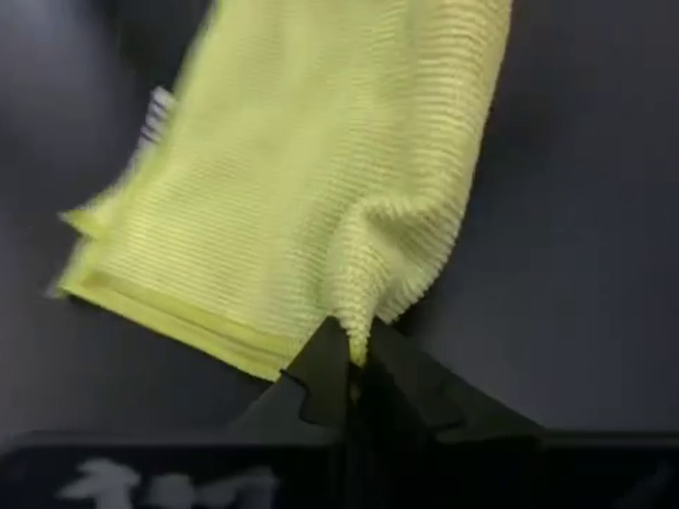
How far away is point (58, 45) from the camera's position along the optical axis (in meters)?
0.225

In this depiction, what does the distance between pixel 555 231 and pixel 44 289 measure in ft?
0.607

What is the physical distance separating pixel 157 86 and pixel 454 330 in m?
0.166

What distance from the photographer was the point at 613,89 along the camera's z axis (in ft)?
0.582

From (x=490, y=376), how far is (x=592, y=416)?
28 mm

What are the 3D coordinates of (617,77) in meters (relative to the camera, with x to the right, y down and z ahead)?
(0.104, -0.067, 0.179)

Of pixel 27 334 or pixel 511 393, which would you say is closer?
pixel 511 393

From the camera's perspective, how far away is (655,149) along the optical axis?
165mm

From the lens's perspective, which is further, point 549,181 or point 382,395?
point 549,181

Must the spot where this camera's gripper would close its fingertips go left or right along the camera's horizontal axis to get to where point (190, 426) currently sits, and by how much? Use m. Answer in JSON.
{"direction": "left", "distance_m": 0.049}

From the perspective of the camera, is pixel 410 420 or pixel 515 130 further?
pixel 515 130

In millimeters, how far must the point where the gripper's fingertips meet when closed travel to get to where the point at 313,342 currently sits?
23

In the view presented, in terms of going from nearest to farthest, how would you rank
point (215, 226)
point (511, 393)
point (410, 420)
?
point (410, 420) < point (511, 393) < point (215, 226)

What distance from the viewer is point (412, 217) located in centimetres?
11.8

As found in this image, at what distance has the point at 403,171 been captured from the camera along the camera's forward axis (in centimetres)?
12.6

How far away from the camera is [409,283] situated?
4.84 inches

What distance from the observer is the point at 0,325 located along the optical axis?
0.162 meters

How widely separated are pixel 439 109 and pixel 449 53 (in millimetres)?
16

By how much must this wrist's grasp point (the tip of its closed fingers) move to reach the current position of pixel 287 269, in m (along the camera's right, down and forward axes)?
(-0.018, -0.014, 0.030)

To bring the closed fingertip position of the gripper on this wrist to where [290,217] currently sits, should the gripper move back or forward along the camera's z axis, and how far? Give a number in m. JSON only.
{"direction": "forward", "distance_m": 0.038}

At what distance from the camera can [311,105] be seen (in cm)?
16.2

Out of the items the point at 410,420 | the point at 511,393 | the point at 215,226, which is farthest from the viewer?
the point at 215,226

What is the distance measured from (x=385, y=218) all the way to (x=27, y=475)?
0.314 feet

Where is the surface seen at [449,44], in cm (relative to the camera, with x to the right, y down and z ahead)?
(2.9, -5.6, 12.5)

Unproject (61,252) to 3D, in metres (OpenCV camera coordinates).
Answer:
(-0.110, -0.001, 0.172)

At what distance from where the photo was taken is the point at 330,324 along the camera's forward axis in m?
0.099

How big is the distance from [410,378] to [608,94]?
0.157 m
